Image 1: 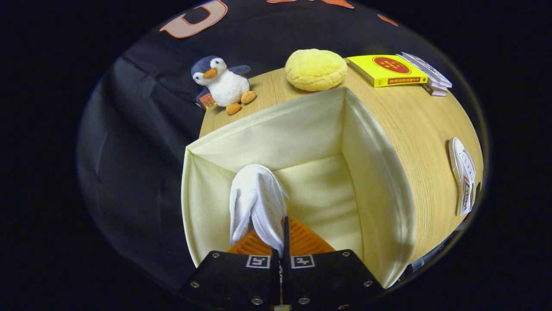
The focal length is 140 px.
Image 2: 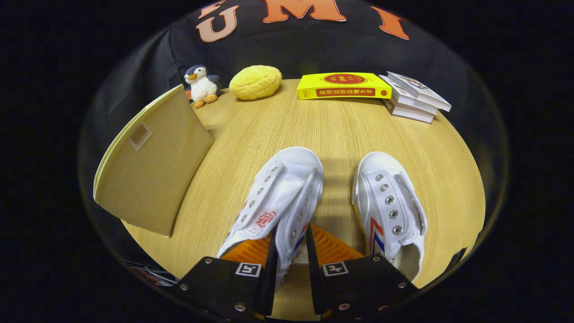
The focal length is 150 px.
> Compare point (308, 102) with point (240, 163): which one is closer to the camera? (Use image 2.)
Point (240, 163)
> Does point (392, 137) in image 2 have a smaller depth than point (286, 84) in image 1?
Yes
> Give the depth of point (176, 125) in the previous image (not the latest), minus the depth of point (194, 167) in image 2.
35 cm
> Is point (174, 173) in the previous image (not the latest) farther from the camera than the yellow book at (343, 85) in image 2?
Yes
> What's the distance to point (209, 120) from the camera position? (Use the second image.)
37 cm
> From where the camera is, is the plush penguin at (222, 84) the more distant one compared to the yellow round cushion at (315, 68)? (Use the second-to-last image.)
Yes
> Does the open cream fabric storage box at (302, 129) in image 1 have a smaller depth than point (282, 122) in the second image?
Yes
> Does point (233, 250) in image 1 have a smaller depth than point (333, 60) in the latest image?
Yes
